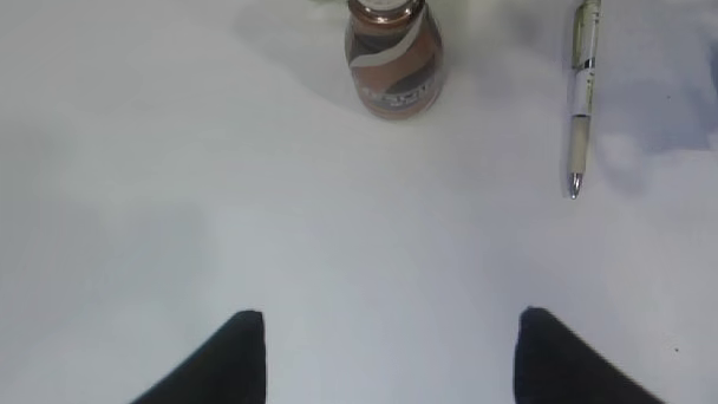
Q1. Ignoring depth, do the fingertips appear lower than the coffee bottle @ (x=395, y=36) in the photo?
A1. Yes.

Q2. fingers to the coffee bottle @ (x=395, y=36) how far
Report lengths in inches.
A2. The gap is 7.7 in.

